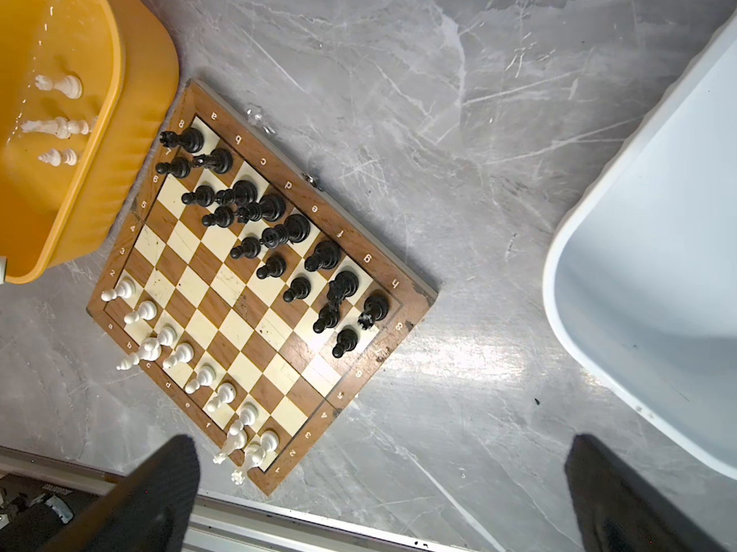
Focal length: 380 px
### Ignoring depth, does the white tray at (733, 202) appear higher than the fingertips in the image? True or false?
True.

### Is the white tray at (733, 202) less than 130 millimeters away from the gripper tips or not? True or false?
False.

